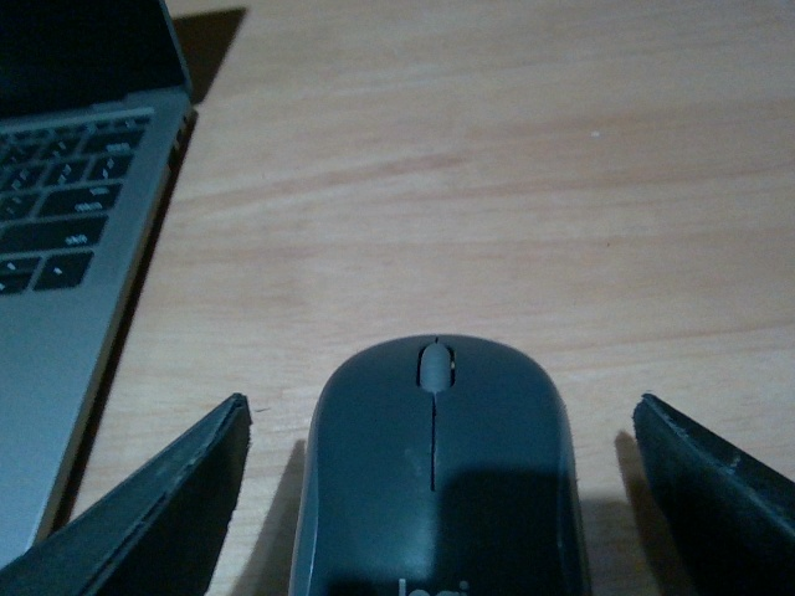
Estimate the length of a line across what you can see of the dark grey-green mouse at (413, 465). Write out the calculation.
Physical span ≈ 5.0 cm
Edge pixels: (306, 465), (573, 465)
Span in the image = 573 - 306 = 267 px
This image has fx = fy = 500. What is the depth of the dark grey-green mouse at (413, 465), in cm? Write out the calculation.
Distance from the camera = focal length · physical span / span in the image = 500 · 5.0 / 267 = 9.4 cm
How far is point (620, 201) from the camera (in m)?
0.175
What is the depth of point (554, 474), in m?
0.088
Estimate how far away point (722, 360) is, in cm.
13.4
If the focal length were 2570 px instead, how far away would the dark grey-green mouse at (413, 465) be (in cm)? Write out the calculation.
Distance from the camera = focal length · physical span / span in the image = 2570 · 5.0 / 267 = 48.1 cm
